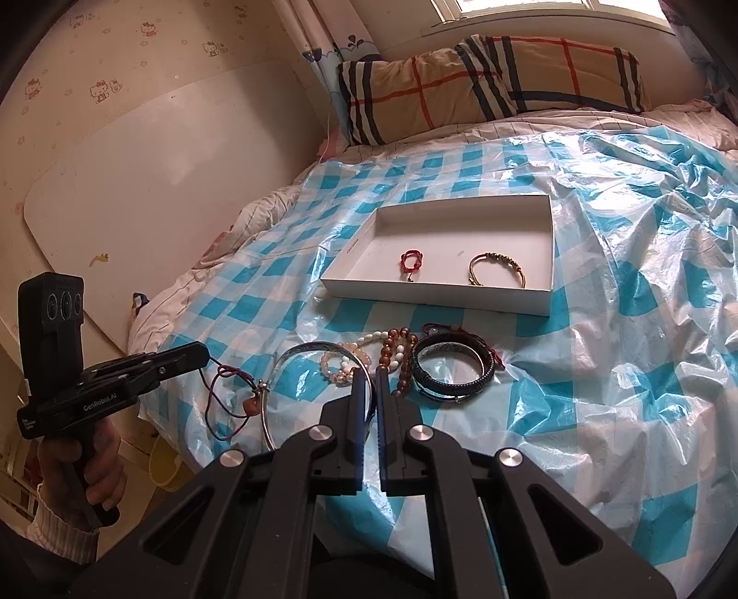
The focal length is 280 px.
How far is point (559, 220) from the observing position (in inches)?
12.04

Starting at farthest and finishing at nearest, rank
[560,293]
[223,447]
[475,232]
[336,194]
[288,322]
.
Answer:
[336,194]
[288,322]
[475,232]
[223,447]
[560,293]

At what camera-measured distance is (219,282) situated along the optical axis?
22.15 inches

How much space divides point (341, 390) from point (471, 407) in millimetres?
121

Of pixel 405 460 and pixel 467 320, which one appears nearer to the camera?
pixel 405 460

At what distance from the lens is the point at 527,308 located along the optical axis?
0.24 meters

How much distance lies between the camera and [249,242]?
73.7cm

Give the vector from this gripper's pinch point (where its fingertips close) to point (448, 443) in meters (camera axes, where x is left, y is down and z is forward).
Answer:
(-0.021, 0.002, -0.056)

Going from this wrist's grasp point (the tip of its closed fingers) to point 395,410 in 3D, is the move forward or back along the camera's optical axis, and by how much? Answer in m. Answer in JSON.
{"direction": "back", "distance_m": 0.039}

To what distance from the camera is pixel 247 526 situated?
0.05m

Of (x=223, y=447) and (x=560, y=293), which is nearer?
(x=560, y=293)

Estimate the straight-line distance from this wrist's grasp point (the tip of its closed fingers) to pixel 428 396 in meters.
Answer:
0.11

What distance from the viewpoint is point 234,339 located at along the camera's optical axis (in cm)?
39.5

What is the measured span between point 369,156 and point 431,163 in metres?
0.35

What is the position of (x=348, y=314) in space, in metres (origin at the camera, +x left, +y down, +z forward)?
(0.028, 0.007, 0.357)

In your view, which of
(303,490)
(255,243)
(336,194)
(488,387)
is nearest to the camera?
(303,490)

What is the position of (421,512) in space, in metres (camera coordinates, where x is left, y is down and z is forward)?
(-0.031, 0.125, 0.140)

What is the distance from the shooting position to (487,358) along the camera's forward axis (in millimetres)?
227

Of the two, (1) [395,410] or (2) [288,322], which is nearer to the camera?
(1) [395,410]

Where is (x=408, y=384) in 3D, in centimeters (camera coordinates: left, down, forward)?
(-3.3, 6.6, 24.1)

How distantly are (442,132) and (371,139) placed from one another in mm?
289

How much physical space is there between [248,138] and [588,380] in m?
1.22

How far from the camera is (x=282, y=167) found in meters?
1.05

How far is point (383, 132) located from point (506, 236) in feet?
2.69

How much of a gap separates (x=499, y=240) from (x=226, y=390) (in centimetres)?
40.5

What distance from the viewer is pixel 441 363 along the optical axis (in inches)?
9.89

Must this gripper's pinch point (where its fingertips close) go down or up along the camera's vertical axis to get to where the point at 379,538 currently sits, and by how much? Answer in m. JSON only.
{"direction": "down", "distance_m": 0.105}
